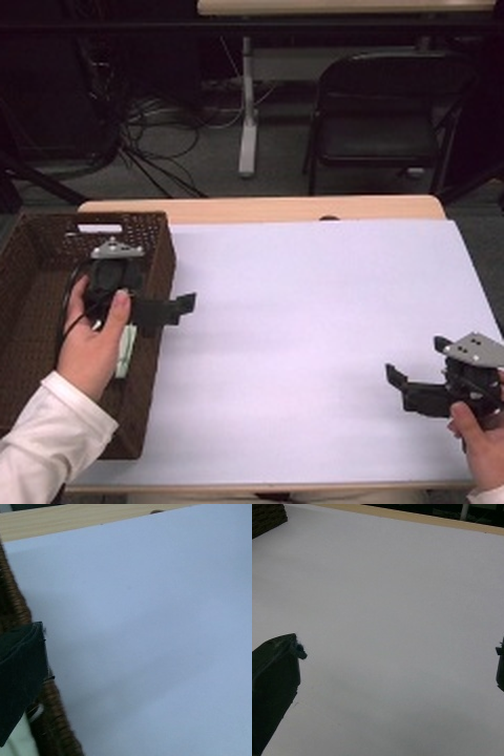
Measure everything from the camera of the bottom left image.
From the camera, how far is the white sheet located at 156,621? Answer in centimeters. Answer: 30.4
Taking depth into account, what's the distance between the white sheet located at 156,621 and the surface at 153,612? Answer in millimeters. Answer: 14
